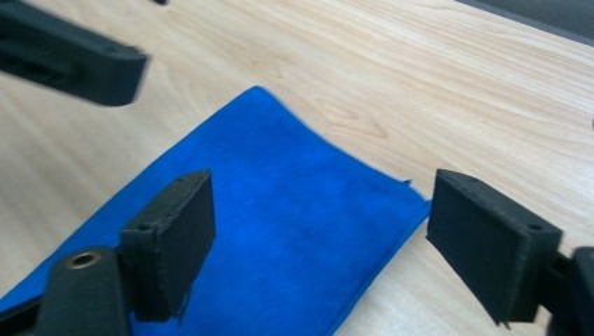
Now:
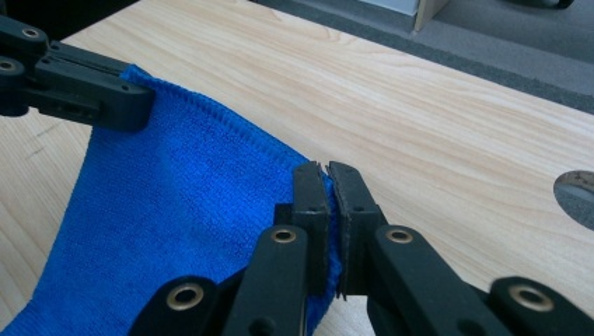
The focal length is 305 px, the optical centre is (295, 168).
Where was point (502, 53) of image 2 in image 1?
hidden
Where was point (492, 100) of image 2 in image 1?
[531, 43]
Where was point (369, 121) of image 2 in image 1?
[409, 58]
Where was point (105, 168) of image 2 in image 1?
moved
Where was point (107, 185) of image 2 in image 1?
moved
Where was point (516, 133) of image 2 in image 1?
[555, 74]
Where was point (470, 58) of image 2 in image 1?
hidden
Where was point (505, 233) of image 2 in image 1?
[546, 161]
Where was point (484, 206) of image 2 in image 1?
[526, 138]
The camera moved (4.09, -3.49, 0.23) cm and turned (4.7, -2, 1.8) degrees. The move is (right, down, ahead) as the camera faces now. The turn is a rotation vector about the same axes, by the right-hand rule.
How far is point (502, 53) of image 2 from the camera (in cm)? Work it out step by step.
Match in image 1: hidden, so can't triangulate
Depth ≈ 120.1 cm
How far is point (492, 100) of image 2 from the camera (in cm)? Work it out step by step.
Match in image 1: (531, 43)
Lens distortion: small
Corrected for the turn = (531, 43) rotated by (-4.7, 2, -1.8) degrees = (537, 61)
Shift in x = 537 − 492 = 45 px
Pixels from centre = 537 − 295 = 242 px
Depth = (focal length × move right − pixels from centre × move ahead) / shift = (305 × 4.09 − 242 × 0.23) / 45 = (1247.45 − 55.66) / 45 = 1191.79 / 45 = 26.5 cm
